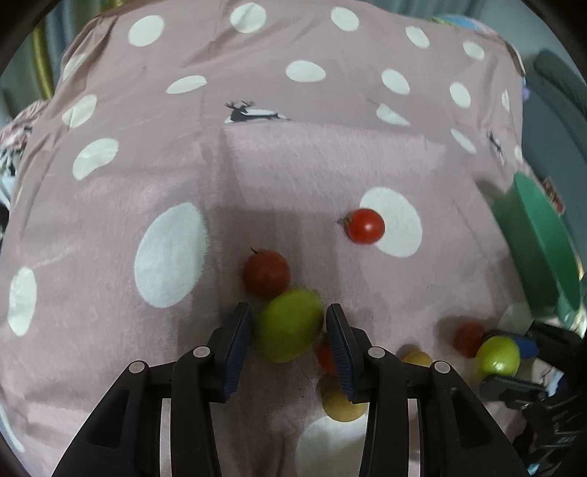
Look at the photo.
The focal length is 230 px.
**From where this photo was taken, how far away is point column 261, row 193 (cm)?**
17.5 cm

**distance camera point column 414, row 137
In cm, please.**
22.2 cm

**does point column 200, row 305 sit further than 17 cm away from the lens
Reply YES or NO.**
NO

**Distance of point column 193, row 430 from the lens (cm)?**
3.8 cm

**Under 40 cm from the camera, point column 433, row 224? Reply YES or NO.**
YES

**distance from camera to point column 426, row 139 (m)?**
0.224 m

